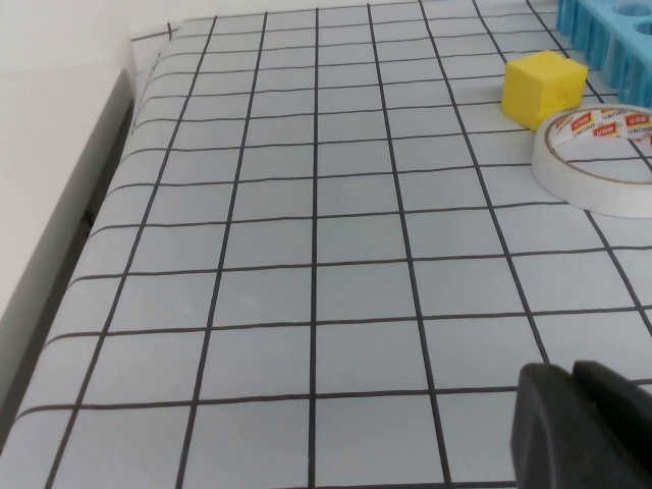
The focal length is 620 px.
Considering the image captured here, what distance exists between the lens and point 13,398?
1.236 ft

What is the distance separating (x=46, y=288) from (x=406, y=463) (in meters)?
0.301

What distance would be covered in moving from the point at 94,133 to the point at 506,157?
36.9 cm

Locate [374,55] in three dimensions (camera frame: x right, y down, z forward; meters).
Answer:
(0.040, -0.172, 0.545)

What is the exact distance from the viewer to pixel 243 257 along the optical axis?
0.343 meters

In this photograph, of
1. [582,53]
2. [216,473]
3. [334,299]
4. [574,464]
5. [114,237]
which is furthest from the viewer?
[582,53]

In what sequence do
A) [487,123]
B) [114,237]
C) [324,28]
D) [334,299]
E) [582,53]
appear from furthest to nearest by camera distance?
[324,28]
[582,53]
[487,123]
[114,237]
[334,299]

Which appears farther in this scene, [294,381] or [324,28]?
[324,28]

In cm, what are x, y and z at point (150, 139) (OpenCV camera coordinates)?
(-12.9, -8.2, 45.1)

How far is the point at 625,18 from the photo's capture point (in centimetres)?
42.3

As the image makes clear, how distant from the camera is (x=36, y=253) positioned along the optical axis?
0.432 metres

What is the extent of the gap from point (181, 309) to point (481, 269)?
0.510ft

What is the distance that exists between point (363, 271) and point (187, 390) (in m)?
0.109

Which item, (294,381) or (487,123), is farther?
(487,123)

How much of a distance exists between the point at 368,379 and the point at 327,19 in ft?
1.481

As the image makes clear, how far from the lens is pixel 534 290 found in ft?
1.014

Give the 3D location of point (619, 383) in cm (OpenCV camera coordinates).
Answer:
(4.8, 2.2, 10.3)

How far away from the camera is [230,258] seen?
1.124ft

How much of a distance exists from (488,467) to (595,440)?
167 mm

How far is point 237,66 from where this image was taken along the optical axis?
54.6cm

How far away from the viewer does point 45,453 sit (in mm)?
254

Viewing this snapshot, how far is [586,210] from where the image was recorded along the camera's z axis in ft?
1.167

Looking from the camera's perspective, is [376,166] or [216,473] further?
[376,166]
